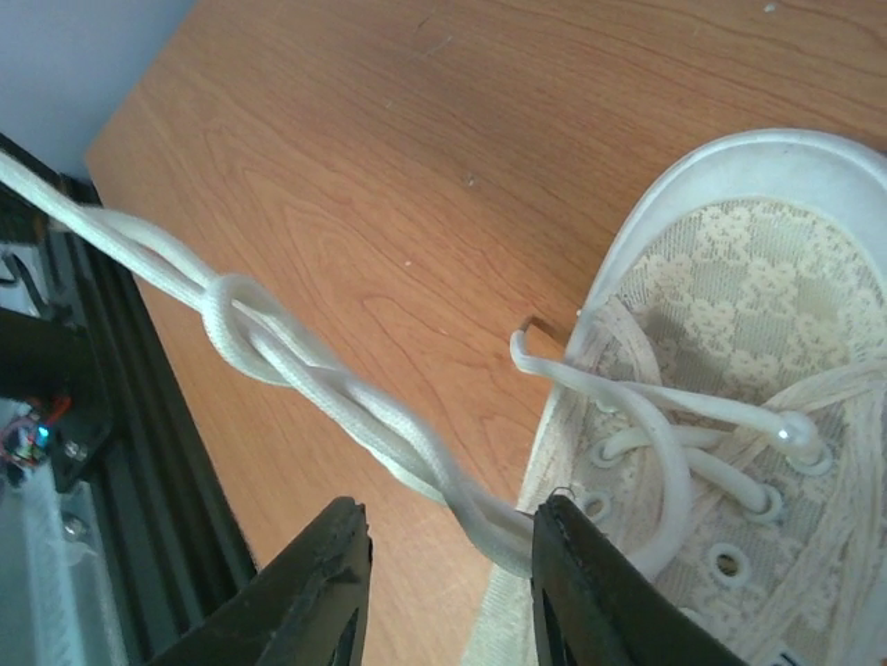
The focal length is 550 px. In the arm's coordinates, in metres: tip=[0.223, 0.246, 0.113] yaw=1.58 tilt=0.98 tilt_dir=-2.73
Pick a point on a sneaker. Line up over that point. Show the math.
Sneaker: at (725, 461)
Where the gripper would land: (452, 525)
Error right in the image ≈ 0.041 m
Error up in the image ≈ 0.016 m
Image right, in the arm's axes = (cos(yaw), sin(yaw)) = (cos(1.58), sin(1.58)) = (-0.009, 1.000)
Image up, in the arm's axes = (-sin(yaw), cos(yaw)) = (-1.000, -0.009)
Move = error right × image right + error up × image up = 0.041 × (-0.009, 1.000) + 0.016 × (-1.000, -0.009) = (-0.016, 0.041) m
New position = tip + move = (0.223, 0.246) + (-0.016, 0.041) = (0.207, 0.287) m
Distance to move = √((-0.016)² + 0.041²) = 0.044 m
Lined up before the move (within 0.02 m)? 0.044 ≥ 0.02, so no
